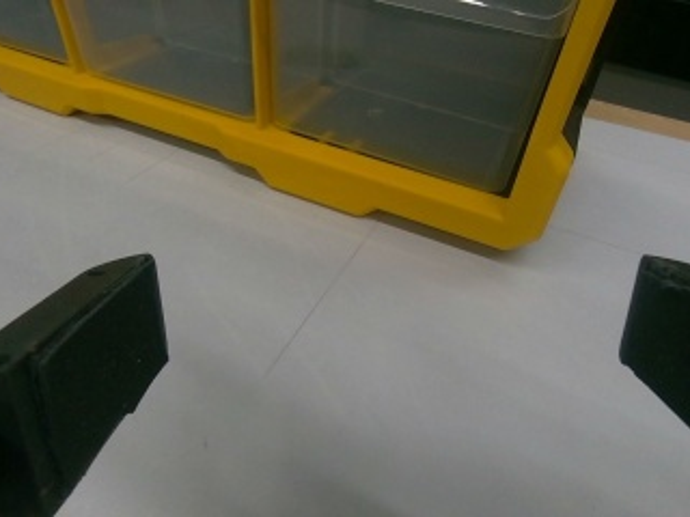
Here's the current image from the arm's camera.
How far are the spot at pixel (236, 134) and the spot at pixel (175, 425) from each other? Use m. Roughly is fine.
I'd say 0.14m.
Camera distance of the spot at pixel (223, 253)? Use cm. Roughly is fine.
It's roughly 20cm from the lens.
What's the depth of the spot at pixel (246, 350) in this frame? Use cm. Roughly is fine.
About 16cm.
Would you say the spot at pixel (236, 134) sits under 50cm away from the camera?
yes
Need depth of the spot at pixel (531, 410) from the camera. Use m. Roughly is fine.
About 0.15m.
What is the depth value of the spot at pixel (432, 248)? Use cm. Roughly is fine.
Roughly 21cm from the viewpoint.
